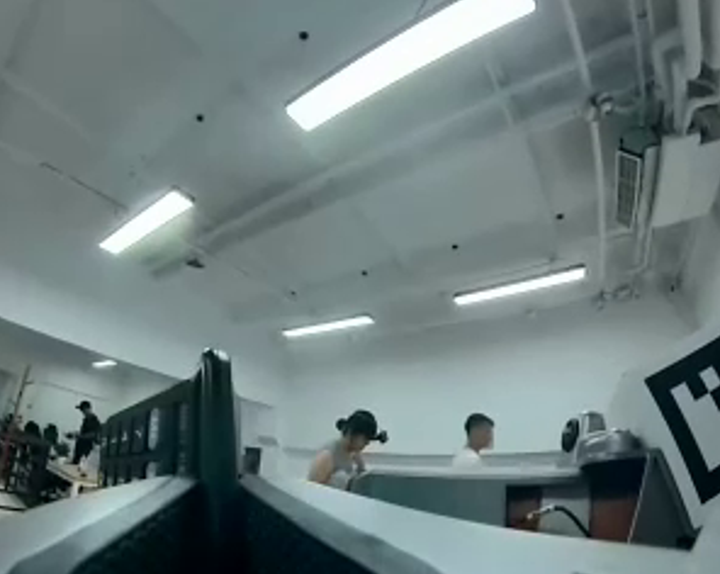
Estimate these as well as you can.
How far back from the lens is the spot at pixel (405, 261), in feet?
13.9 feet
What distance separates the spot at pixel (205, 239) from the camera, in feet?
12.1 feet
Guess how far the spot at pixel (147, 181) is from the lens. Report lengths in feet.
9.9 feet
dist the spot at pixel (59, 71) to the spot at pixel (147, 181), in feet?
4.3 feet
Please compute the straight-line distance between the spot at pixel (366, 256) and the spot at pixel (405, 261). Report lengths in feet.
1.4 feet
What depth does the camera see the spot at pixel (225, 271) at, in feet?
14.2 feet
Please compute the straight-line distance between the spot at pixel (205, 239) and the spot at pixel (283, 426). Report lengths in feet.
11.1 feet
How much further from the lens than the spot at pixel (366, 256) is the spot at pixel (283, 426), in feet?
4.7 feet
